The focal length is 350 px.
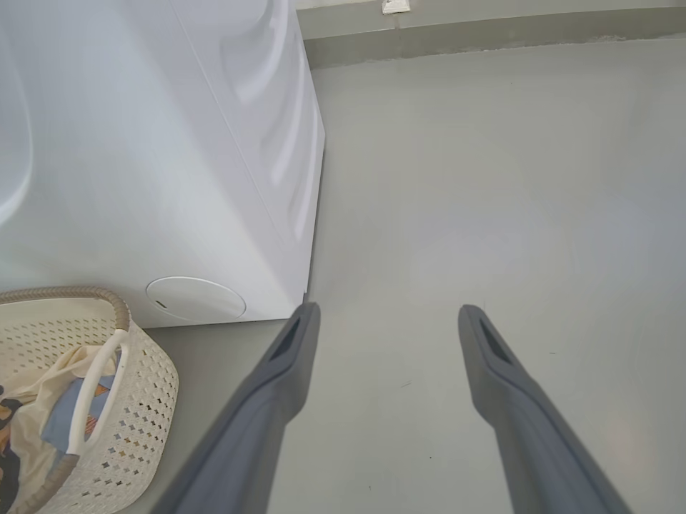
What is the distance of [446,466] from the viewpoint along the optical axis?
0.313m

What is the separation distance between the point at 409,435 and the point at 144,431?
255 millimetres

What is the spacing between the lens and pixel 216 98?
10.17 inches

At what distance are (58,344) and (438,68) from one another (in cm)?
81.3

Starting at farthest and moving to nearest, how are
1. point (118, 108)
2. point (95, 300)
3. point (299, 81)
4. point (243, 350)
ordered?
point (299, 81), point (243, 350), point (95, 300), point (118, 108)

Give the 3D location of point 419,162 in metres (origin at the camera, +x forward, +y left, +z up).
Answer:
(0.570, -0.128, 0.157)

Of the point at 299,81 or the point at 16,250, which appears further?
the point at 299,81

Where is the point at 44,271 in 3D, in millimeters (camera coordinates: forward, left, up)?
(369, 296, -15)

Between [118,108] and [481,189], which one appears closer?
[118,108]

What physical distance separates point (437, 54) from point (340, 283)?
629 mm

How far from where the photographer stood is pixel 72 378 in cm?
41.3

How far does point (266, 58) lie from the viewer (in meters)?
0.363

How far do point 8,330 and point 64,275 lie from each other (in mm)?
136

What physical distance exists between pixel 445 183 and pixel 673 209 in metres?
0.305

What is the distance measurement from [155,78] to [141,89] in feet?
0.040

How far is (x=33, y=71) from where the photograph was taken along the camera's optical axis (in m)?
0.206

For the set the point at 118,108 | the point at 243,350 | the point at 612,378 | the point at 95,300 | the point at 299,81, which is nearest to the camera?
the point at 118,108

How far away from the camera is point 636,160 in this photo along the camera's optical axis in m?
0.475

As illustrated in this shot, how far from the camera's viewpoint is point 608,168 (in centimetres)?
47.8

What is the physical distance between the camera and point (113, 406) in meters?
0.311

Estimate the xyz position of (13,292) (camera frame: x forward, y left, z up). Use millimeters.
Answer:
(397, 354, -38)

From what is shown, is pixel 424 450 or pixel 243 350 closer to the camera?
pixel 424 450

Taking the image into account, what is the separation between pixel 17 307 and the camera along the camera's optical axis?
0.403m
